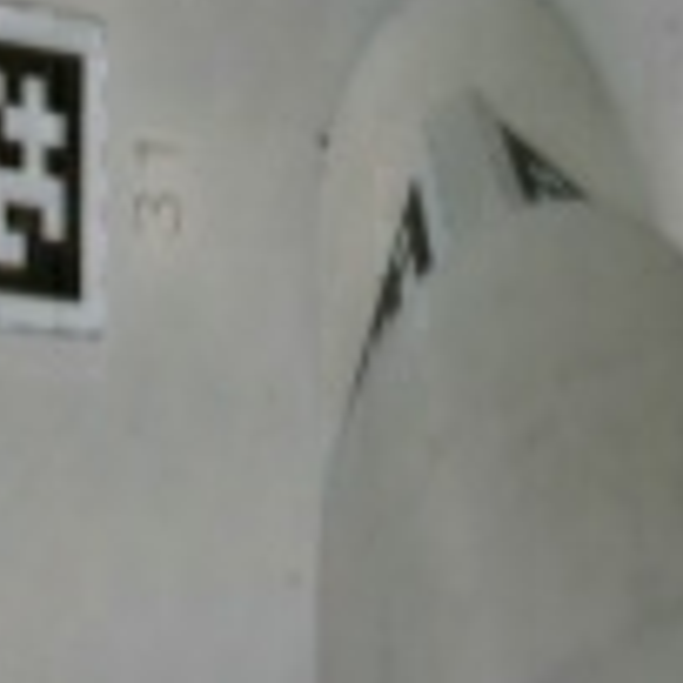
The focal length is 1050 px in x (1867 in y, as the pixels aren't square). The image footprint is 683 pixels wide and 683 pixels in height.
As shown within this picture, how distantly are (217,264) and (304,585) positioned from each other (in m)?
0.030

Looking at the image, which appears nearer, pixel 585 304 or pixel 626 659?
pixel 626 659

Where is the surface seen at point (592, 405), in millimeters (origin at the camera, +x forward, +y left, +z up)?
(65, -16, -2)

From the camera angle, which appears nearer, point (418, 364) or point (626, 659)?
point (626, 659)

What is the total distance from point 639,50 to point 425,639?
91mm

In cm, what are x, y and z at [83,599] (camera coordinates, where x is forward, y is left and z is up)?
(15.6, 3.6, -2.1)

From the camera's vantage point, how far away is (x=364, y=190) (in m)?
0.125

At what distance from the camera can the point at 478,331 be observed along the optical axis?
0.077 metres

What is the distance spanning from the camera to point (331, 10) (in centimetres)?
13.8

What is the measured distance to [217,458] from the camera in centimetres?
15.2

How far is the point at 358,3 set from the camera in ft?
0.452

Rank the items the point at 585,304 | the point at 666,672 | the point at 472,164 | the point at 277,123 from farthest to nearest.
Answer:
1. the point at 277,123
2. the point at 472,164
3. the point at 585,304
4. the point at 666,672

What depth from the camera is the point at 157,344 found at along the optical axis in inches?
5.82

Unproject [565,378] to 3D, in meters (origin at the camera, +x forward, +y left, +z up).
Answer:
(0.068, -0.015, -0.001)

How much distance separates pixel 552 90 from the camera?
0.424 feet

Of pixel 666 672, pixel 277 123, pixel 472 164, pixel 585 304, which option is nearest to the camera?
pixel 666 672

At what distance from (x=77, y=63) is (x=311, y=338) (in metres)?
0.037

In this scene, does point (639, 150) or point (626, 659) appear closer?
point (626, 659)

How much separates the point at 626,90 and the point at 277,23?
4.7 centimetres

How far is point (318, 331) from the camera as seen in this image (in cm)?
14.5

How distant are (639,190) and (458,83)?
3.3 centimetres

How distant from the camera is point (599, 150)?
0.135 metres
